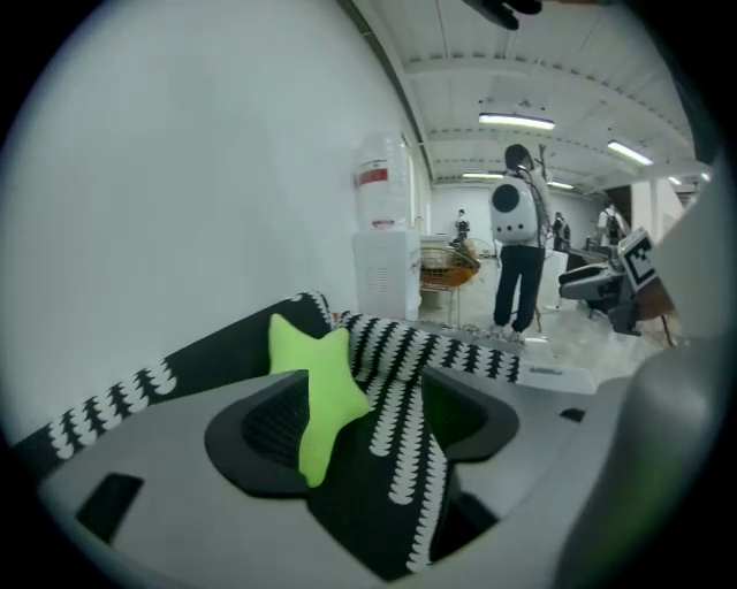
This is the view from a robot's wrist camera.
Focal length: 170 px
dist the spot at pixel (468, 151) to the spot at pixel (475, 182) (centimetres)? Return JSON. -> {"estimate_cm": 149.5}
What's the range from the camera to the spot at pixel (308, 316) (centimetres)? Return JSON. -> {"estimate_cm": 50.4}
distance camera the spot at pixel (468, 151)
Measure in centimetres. Return JSON. -> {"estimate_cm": 318.3}
What distance separates the spot at pixel (210, 235) from the spot at pixel (308, 316) (centimetres)? Return JSON. -> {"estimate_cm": 33.9}
Identify the one closer to the camera: the spot at pixel (285, 442) or the spot at pixel (210, 235). Return JSON. -> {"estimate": "spot at pixel (285, 442)"}
Please tell me the depth of the spot at pixel (475, 182) as seen from the camera. Measure in centimetres. Return JSON. -> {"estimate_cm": 437.5}
Calculate the distance from the spot at pixel (285, 442) to the spot at pixel (426, 281). Measure in centimetres. Return JSON. -> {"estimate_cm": 123.9}
